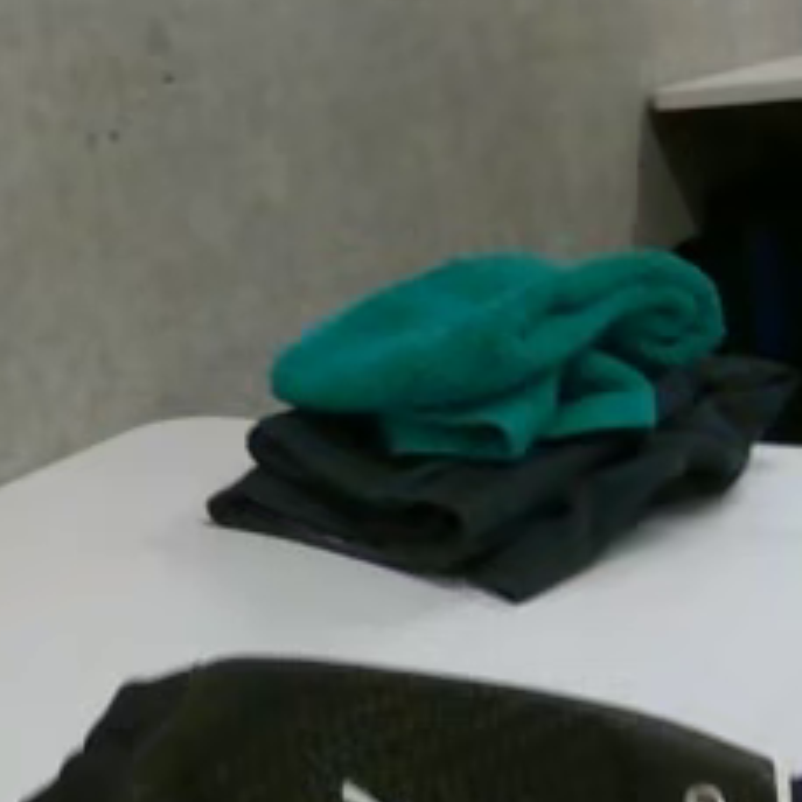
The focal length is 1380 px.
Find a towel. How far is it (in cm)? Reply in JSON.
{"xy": [499, 355], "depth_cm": 63.6}
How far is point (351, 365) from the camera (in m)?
0.704
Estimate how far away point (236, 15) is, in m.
1.085
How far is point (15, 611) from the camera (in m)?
0.677
